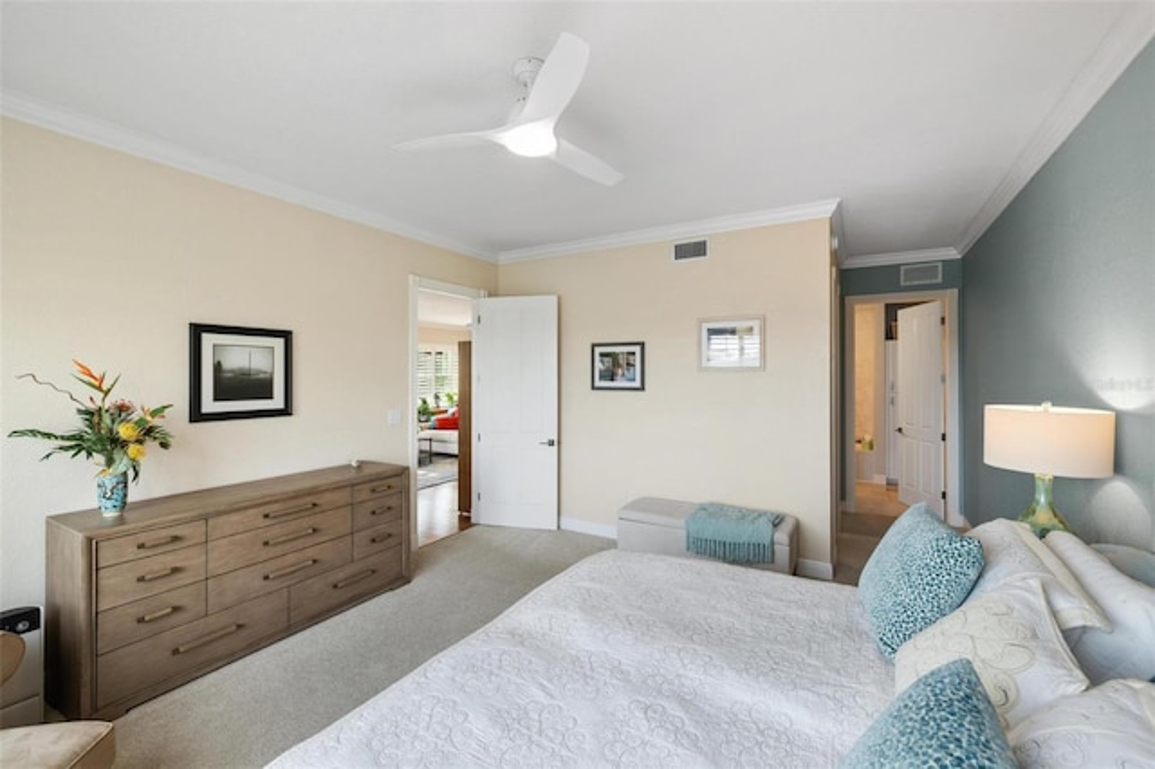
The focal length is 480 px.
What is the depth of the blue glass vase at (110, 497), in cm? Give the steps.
Edges: (112, 474), (112, 517)
Actual size ≈ 19.4 cm
Size in pixels = 517 − 474 = 43 px
Distance from the camera = focal length × actual size / size in pixels = 480 × 19.4 / 43 = 216.6 cm
